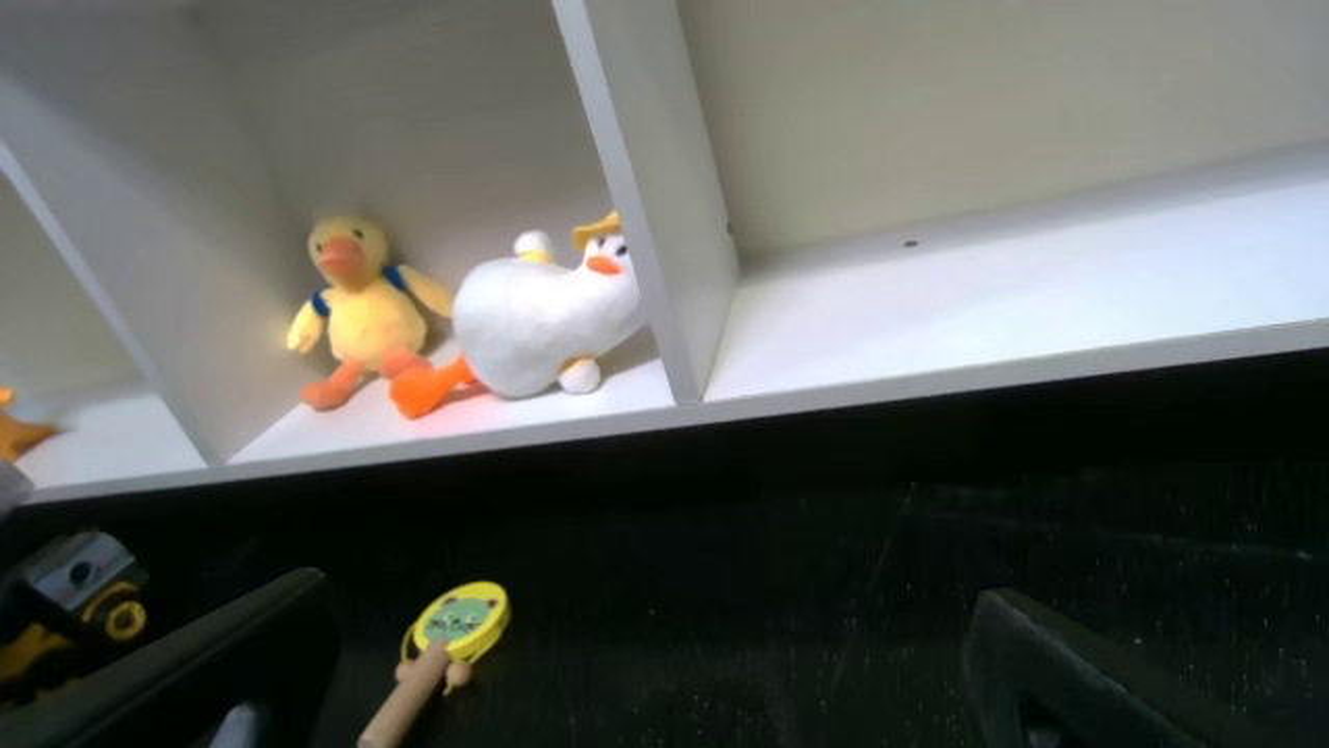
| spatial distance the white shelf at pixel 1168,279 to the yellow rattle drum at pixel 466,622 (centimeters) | 37.3 |
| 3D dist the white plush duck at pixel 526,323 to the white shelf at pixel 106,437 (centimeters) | 40.9 |
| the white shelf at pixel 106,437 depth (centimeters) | 52.6 |
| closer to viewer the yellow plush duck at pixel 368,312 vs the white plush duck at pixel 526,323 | white plush duck |
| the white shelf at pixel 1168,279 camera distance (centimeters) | 30.6 |
